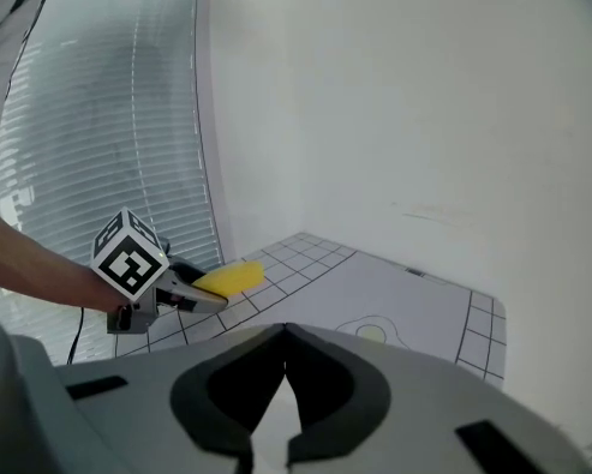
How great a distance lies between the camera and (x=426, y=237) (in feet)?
1.145

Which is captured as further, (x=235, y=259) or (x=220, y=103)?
(x=235, y=259)

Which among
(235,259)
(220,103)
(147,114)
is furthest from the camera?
(235,259)

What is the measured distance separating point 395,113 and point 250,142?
0.360 meters

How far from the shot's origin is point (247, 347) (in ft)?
0.241

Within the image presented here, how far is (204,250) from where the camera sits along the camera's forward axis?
0.460 metres

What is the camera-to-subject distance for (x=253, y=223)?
51.5cm

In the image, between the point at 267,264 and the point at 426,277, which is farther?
the point at 267,264

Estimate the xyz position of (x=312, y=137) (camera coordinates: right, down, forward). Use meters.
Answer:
(0.051, -0.292, 0.493)

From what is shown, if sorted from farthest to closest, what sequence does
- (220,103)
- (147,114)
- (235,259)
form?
1. (235,259)
2. (220,103)
3. (147,114)

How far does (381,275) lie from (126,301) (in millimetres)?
453

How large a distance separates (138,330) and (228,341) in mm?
229

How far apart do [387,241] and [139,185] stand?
1.971 ft

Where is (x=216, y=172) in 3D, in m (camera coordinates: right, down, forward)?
(-0.193, -0.160, 0.407)

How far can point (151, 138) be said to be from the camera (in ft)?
1.017

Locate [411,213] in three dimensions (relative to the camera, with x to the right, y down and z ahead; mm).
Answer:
(254, -53, 363)

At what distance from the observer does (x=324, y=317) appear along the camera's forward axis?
0.961 ft

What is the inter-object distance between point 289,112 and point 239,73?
19.0 centimetres

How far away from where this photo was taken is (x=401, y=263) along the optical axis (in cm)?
40.9

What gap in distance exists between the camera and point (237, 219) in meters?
0.476

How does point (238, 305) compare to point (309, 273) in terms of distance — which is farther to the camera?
point (309, 273)

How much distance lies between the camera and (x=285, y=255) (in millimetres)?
505

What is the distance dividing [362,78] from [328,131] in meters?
0.159
